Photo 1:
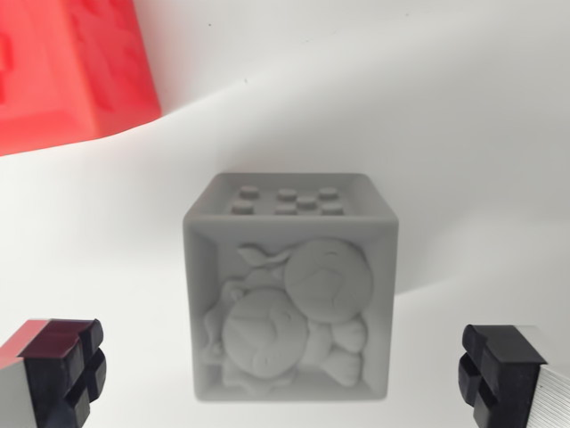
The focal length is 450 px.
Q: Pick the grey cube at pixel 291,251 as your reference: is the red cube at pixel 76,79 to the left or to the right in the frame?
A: Left.
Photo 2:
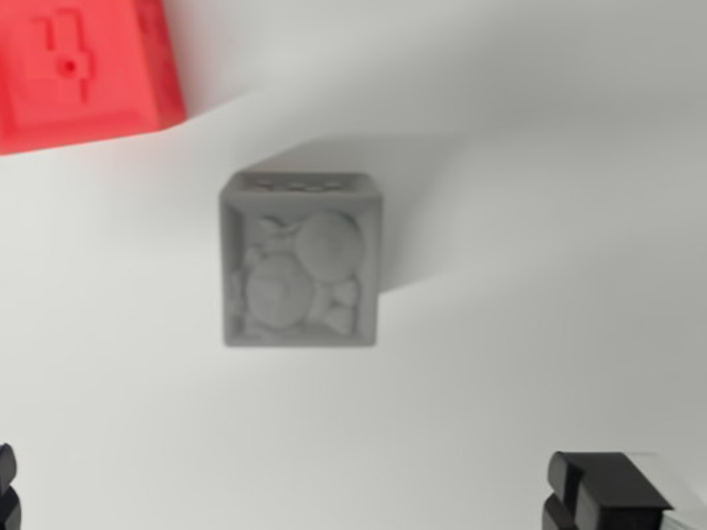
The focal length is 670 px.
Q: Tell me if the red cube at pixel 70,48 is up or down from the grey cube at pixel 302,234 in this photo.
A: Up.
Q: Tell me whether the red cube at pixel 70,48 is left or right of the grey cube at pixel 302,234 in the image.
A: Left.
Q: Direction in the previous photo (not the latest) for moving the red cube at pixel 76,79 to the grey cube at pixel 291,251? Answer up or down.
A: Down.
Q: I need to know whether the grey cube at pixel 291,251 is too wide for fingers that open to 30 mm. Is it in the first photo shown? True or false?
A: True.
